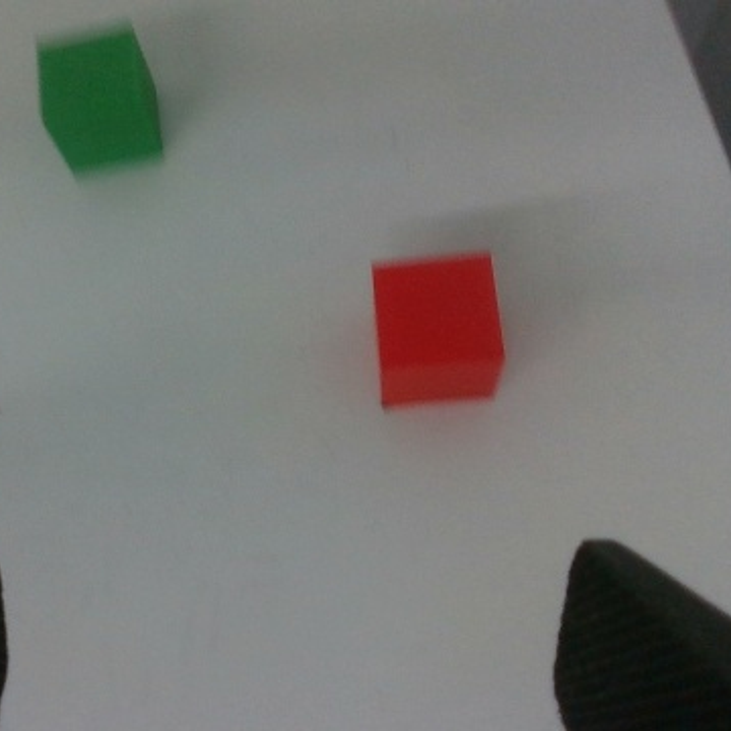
Which way would a fan aimed from the green cube @ (96, 80) at the red cube @ (435, 293) push the air, right or left as seen by the camera? right
Quick one: tapping the green cube @ (96, 80) to move it farther from the red cube @ (435, 293). left or right side, as seen in the image? right
If a banner gradually covered the image from the top down, which of the red cube @ (435, 293) or the green cube @ (96, 80) would be hidden first? the green cube
